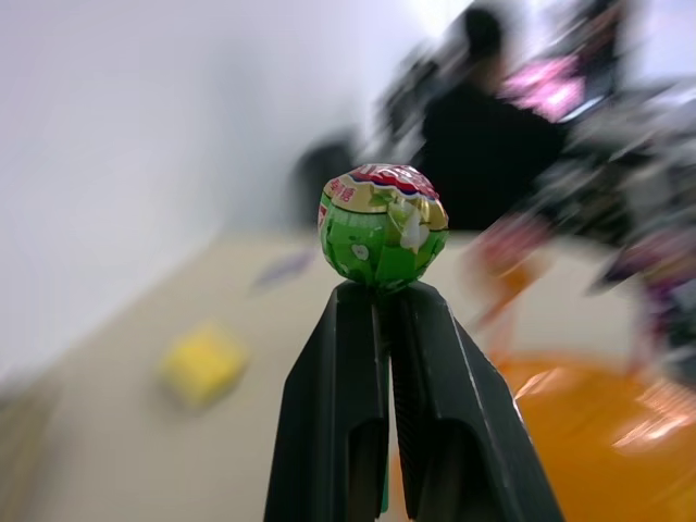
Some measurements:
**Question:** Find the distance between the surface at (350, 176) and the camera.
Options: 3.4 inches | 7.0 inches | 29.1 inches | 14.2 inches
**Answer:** 3.4 inches

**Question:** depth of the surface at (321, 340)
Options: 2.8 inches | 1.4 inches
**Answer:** 2.8 inches

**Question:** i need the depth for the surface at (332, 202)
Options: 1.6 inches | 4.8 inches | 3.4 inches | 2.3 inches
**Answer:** 3.4 inches

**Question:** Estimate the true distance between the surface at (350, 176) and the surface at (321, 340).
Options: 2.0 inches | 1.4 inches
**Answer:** 1.4 inches

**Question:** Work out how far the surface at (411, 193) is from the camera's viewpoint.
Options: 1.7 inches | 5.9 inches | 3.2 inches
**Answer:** 3.2 inches

